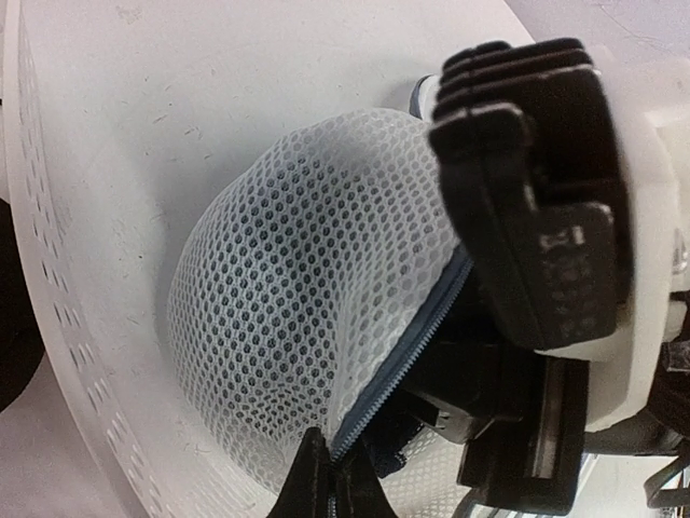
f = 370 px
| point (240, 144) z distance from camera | 0.190m. |
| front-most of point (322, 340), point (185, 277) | Point (322, 340). |
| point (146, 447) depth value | 0.138m. |
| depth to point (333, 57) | 0.232m. |
